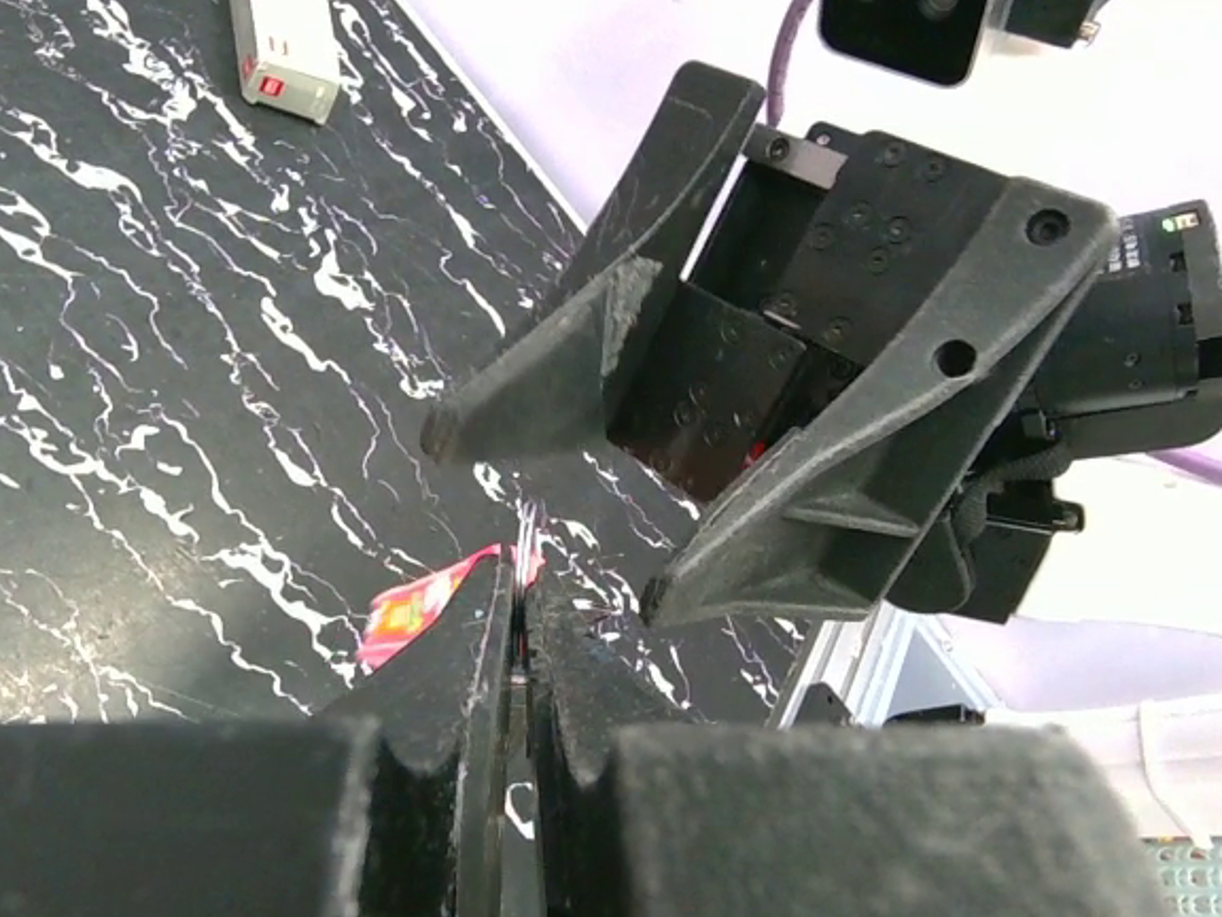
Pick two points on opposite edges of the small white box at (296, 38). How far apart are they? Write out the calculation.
True size: about 6.1 cm
Edges: (235, 47), (332, 34)
Apparent size = sqrt((332 - 235)^2 + (47 - 34)^2) = 98 px
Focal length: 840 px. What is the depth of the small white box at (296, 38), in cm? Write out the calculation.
Depth = focal length * true size / apparent size = 840 * 6.1 / 98 = 52.3 cm
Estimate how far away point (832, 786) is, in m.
0.033
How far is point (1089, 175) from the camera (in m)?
0.525
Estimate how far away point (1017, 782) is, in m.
0.033
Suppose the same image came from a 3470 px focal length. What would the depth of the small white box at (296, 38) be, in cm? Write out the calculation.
Depth = focal length * true size / apparent size = 3470 * 6.1 / 98 = 216.0 cm
